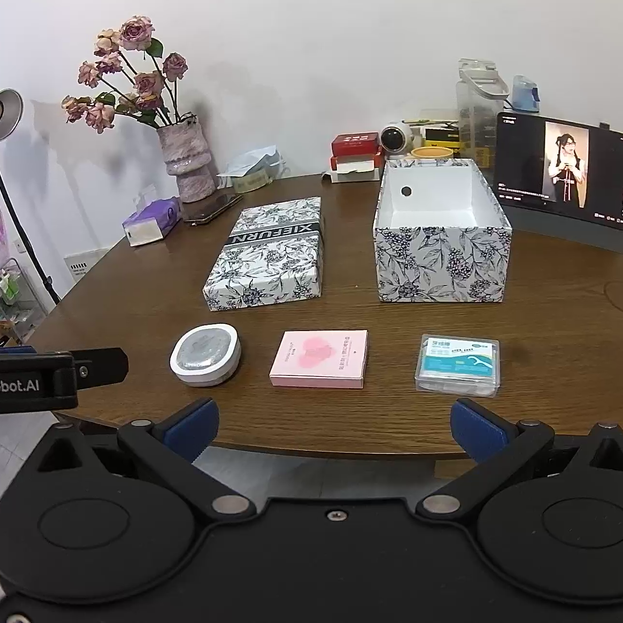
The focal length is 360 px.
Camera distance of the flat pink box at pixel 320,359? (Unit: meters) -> 0.361m
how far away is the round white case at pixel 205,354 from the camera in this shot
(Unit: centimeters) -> 36.9cm
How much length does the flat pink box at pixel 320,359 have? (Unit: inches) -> 3.7in
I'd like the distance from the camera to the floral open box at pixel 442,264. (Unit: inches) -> 15.3in
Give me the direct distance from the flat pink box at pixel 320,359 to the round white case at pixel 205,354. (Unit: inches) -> 4.9in
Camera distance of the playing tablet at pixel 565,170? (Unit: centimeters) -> 53.4cm
